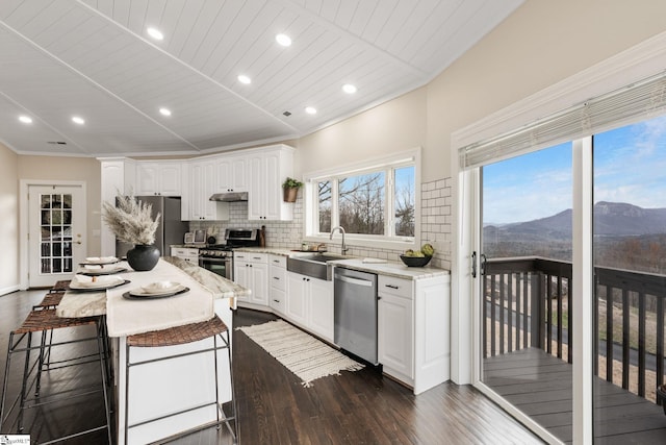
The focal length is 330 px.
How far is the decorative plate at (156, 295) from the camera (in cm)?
186.4
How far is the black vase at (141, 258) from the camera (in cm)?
274.0
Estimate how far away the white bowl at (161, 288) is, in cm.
191.5
